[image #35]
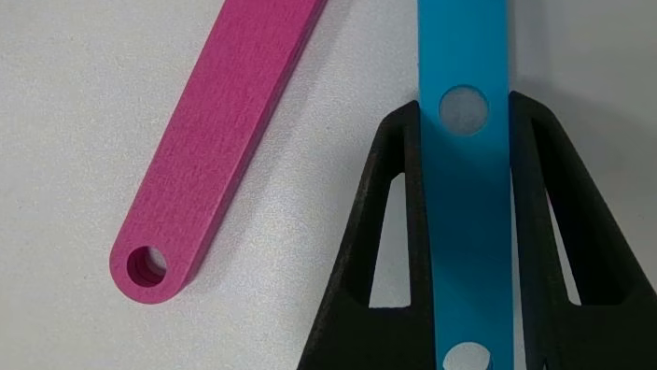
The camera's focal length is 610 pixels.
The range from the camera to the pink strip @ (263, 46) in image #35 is 131 mm.
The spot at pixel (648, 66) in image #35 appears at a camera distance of 121 mm.
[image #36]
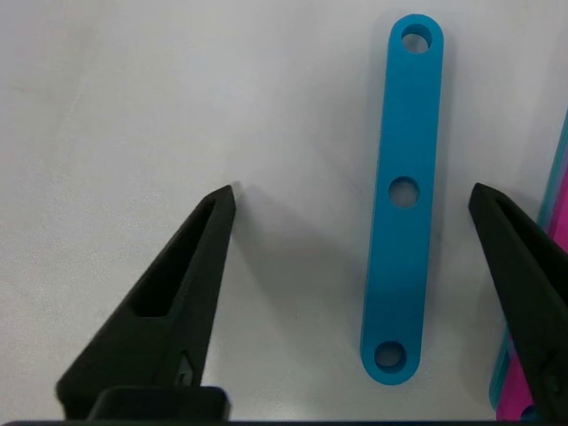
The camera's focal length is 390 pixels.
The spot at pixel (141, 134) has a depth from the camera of 137 mm.
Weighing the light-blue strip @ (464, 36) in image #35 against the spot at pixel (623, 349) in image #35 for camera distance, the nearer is the spot at pixel (623, 349) in image #35.
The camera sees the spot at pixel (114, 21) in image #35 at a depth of 143 mm.
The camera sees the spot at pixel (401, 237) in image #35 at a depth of 136 mm.
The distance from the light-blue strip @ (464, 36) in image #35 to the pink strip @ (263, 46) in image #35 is 42 mm.
